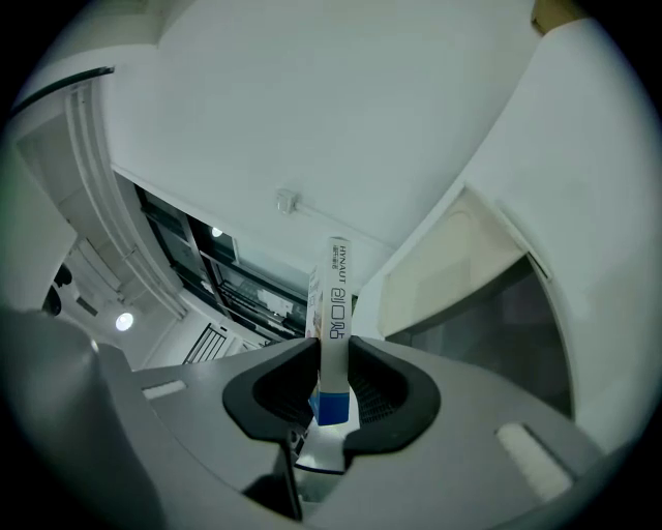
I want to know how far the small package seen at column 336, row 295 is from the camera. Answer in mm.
108 mm from the camera.
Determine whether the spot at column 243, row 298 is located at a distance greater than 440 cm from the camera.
No
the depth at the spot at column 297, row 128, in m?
It's about 0.419 m away.
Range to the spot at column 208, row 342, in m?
About 3.286 m from the camera.
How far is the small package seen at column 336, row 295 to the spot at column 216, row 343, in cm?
500.0 cm or so.
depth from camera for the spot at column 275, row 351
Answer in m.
The depth is 0.081 m.
